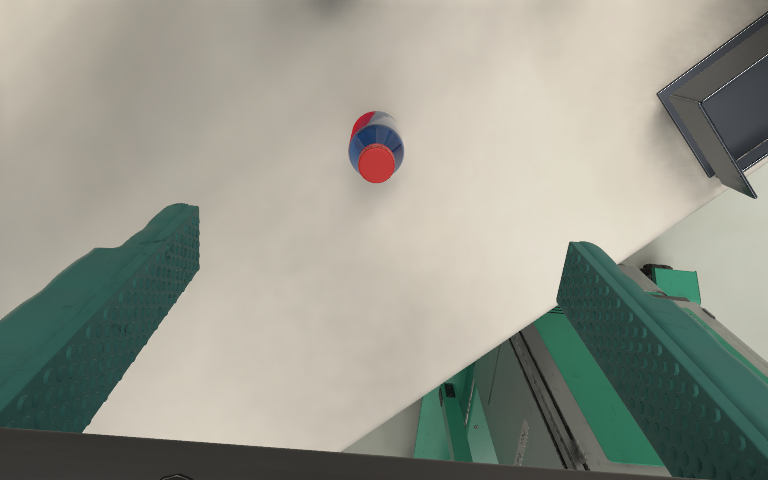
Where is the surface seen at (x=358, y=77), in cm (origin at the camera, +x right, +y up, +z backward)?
(-2.0, 12.8, -46.4)

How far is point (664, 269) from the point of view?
1.23 m

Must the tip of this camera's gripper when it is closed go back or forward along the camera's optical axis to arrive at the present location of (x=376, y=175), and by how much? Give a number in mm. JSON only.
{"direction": "forward", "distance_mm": 170}

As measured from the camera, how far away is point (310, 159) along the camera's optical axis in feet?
1.59

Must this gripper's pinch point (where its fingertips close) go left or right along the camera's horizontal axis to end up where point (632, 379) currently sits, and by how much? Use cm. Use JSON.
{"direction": "right", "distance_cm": 6.5}

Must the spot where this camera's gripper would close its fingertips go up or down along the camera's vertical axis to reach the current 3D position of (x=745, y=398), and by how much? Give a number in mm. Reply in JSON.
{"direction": "down", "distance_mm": 27}

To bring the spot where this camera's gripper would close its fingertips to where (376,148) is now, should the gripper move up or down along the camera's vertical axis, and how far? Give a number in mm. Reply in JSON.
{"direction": "up", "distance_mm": 63}

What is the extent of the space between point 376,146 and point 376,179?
0.069 ft

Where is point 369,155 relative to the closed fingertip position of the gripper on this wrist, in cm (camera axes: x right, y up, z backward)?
(-0.9, 5.9, -16.6)

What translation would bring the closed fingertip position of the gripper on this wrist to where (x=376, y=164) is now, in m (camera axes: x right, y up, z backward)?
(-0.005, 0.054, -0.168)

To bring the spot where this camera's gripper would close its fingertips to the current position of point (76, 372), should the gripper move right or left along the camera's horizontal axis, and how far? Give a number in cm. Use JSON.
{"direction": "left", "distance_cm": 6.2}

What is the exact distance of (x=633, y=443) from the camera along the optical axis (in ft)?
2.16

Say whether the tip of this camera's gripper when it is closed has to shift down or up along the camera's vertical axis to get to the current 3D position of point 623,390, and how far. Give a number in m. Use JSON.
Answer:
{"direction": "down", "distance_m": 0.035}

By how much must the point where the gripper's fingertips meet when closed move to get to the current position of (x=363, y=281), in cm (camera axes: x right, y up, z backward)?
(-1.8, -3.2, -31.7)

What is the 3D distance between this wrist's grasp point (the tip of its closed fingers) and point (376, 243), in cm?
30.4

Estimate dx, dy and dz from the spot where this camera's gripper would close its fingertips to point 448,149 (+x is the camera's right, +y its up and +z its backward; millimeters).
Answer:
(53, 80, -276)

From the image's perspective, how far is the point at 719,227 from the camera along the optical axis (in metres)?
1.30

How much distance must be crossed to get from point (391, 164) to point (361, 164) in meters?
0.02

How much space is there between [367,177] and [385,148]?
0.02 m

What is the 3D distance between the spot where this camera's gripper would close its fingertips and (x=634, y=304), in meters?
0.09
